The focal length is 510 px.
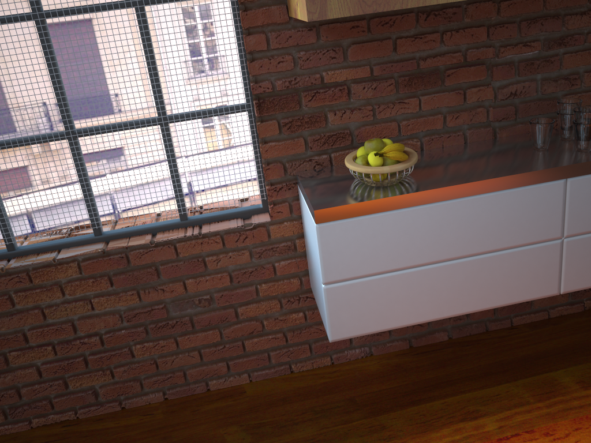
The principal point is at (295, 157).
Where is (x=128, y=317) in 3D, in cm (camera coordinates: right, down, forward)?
(-62, 59, 189)

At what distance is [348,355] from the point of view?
6.89 ft

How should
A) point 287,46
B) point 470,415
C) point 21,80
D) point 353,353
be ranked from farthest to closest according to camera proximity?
point 21,80 > point 353,353 > point 470,415 > point 287,46

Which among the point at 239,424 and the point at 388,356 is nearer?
the point at 239,424

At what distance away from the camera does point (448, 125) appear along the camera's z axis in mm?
1848

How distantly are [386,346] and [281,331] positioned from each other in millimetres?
451

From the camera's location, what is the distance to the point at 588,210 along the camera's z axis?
5.40 ft

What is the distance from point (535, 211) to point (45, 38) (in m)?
1.66

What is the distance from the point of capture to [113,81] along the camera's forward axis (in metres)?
5.00

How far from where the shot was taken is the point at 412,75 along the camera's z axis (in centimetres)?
178

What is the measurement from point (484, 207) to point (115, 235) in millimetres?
1285

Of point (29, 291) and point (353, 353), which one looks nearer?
point (29, 291)

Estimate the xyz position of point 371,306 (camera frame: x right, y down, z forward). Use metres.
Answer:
(0.24, 0.48, 1.63)

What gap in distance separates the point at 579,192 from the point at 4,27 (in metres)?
4.78

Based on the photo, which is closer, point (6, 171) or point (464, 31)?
point (464, 31)

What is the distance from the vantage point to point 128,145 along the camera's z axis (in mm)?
5221

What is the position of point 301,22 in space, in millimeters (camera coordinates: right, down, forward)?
(20, -445, 1667)

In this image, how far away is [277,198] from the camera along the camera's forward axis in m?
1.83

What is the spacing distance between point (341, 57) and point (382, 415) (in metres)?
1.28

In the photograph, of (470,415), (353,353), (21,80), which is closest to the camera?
(470,415)

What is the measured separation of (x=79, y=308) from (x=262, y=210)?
753 millimetres

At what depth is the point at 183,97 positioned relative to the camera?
5.27 m

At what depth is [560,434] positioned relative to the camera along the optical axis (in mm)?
1671
